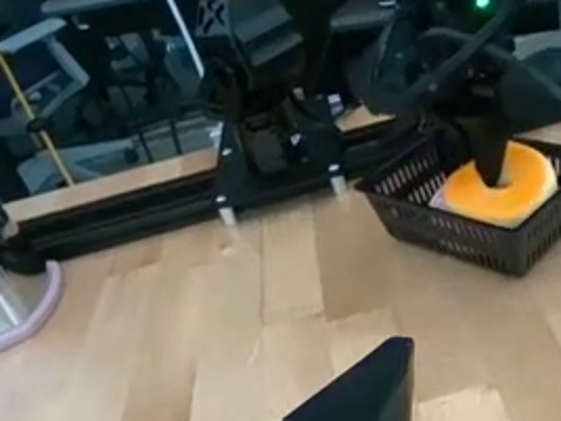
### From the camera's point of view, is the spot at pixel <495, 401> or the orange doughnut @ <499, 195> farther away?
orange doughnut @ <499, 195>

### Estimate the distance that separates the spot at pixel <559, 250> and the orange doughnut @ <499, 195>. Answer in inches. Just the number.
2.6

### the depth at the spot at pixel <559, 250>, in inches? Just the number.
18.5

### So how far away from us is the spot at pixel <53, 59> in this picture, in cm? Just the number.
295.8

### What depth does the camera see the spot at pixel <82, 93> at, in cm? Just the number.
307.1

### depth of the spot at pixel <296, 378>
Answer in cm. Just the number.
44.8

